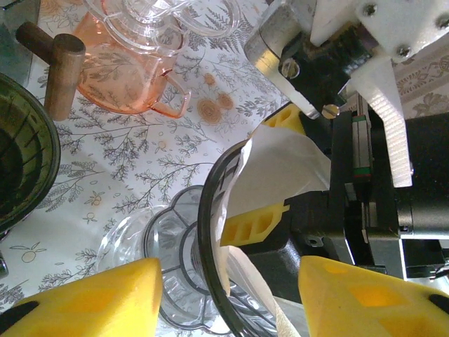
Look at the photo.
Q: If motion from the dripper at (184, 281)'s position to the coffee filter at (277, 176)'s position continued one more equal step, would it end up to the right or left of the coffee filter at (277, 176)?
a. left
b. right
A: b
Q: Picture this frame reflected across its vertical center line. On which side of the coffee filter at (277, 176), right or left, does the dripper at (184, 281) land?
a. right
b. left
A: a
